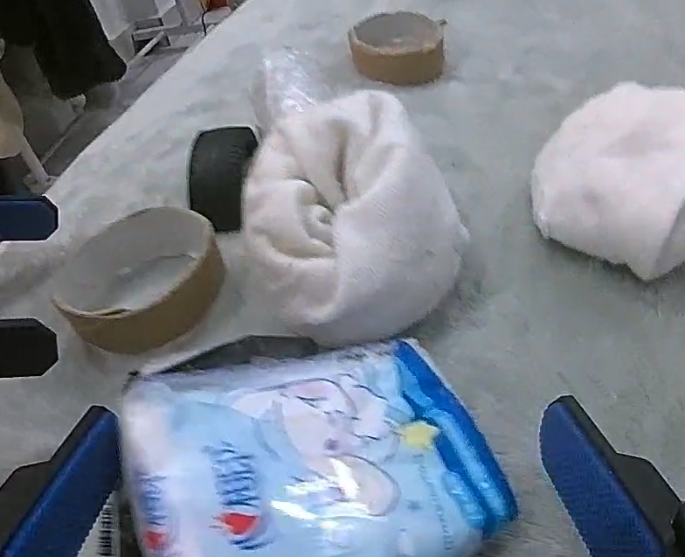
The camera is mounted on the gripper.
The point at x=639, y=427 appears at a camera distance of 11.9 centimetres.
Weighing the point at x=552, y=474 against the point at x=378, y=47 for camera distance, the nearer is the point at x=552, y=474.
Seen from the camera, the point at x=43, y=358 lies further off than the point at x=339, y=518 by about 3.7 centimetres.
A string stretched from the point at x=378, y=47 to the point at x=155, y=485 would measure 21.8 centimetres.
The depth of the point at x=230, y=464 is 9.2 centimetres.
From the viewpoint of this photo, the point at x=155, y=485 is 9.0 centimetres away.
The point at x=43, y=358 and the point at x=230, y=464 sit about 7.1 centimetres from each other.
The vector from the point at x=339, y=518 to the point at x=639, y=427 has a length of 8.2 centimetres.
